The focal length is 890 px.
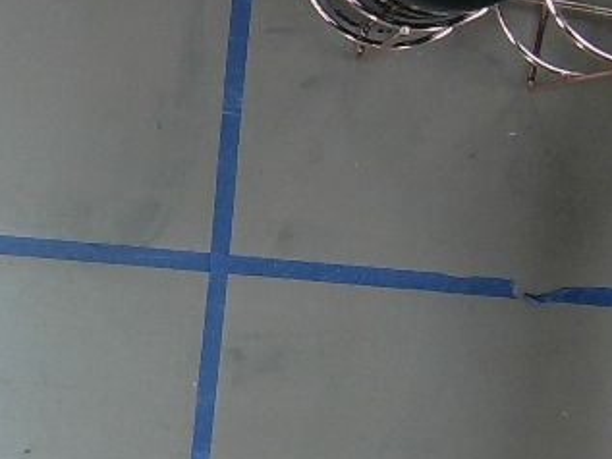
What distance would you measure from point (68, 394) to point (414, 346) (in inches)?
7.24

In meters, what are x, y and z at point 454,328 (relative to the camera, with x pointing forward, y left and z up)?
(0.476, -0.077, -0.052)

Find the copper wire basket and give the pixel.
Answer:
(607, 14)

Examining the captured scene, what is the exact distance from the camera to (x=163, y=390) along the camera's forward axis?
46.3cm

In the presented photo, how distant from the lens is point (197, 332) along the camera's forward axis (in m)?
0.462

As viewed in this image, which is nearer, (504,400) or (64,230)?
(64,230)

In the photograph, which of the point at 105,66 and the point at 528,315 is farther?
the point at 528,315

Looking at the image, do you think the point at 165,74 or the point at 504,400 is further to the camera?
the point at 504,400

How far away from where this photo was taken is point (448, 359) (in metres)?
0.477

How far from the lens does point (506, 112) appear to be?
0.469 m

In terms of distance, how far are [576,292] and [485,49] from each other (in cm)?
13.4

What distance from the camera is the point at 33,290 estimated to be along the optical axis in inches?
17.79

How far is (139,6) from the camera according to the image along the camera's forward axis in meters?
0.447

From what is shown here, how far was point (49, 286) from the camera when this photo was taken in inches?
17.82

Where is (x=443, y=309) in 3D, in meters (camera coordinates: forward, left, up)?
(0.474, -0.071, -0.042)

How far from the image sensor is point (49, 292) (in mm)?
453

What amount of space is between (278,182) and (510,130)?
120 millimetres

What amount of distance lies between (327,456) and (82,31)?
0.835ft
